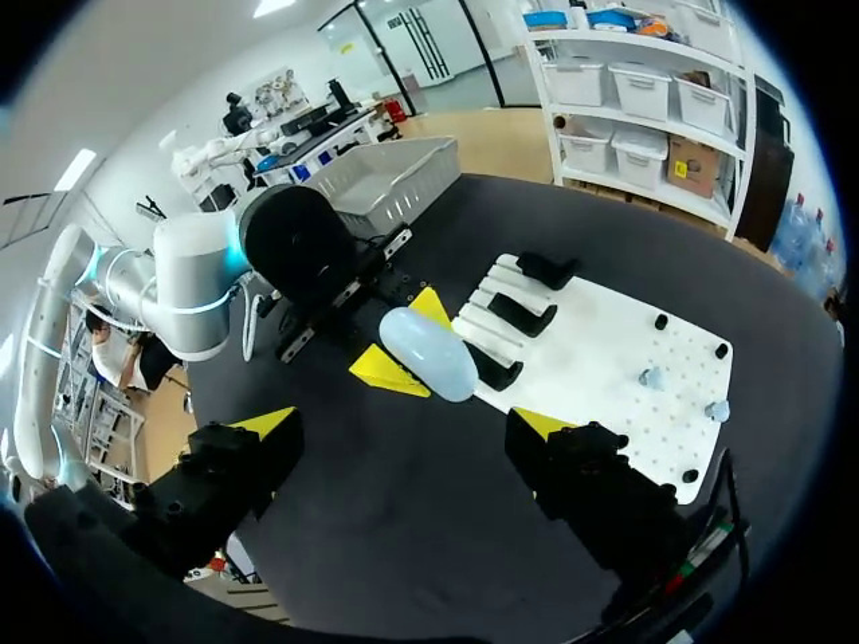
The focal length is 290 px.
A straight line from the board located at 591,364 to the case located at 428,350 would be 172 mm long.
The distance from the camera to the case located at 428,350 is 120 mm.
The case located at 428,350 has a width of 26 mm.
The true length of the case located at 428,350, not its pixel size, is 56 mm.
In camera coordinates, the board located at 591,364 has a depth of 207 mm.
